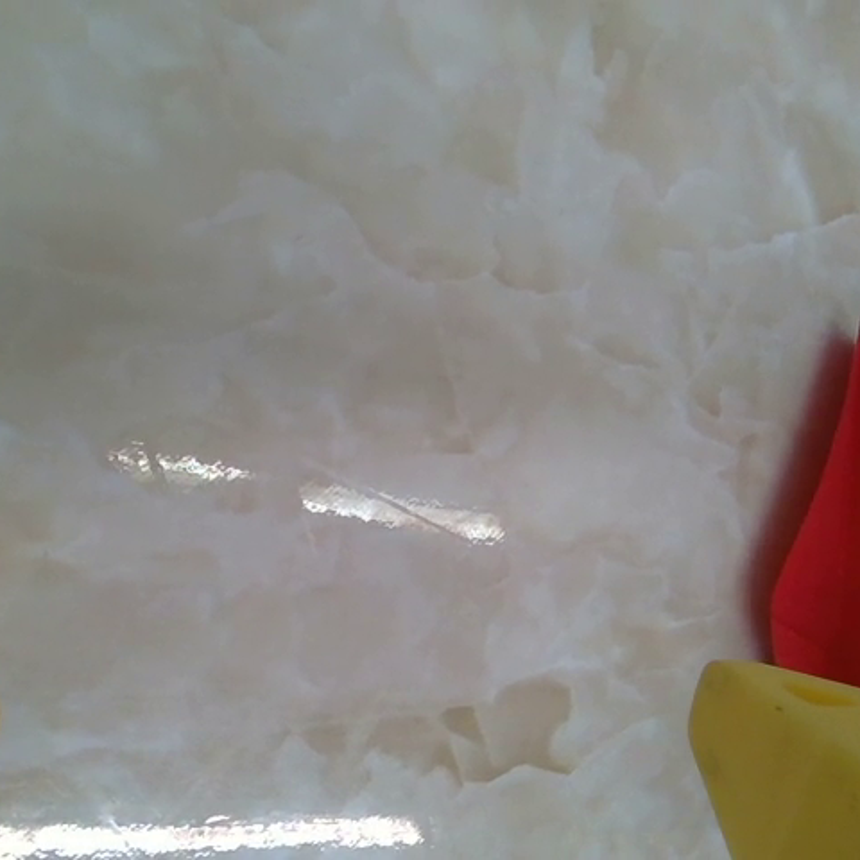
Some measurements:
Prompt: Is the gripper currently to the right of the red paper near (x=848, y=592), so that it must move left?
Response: No

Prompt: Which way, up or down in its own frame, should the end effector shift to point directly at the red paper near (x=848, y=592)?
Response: down

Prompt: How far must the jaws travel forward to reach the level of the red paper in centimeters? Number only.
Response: 11.1

